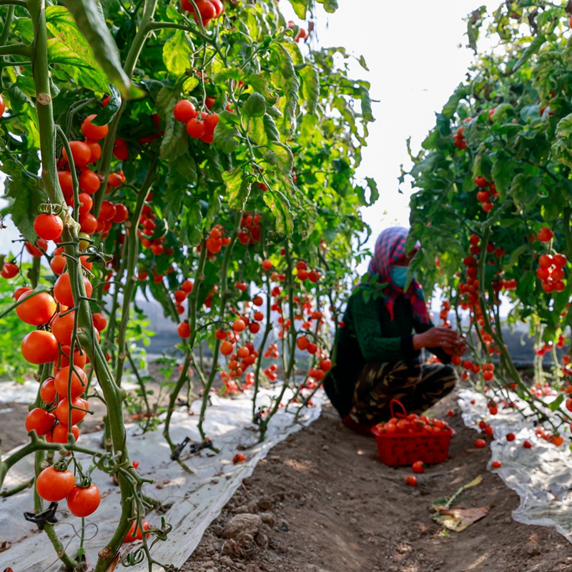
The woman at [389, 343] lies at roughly 2.83 meters from the camera.
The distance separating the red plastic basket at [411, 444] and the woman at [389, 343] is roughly 0.45 meters.
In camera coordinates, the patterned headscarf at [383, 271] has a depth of 2.93 meters.
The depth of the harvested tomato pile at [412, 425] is 2.65 meters.
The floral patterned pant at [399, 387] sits 2.97 meters from the camera.
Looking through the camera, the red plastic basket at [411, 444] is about 2.66 meters away.
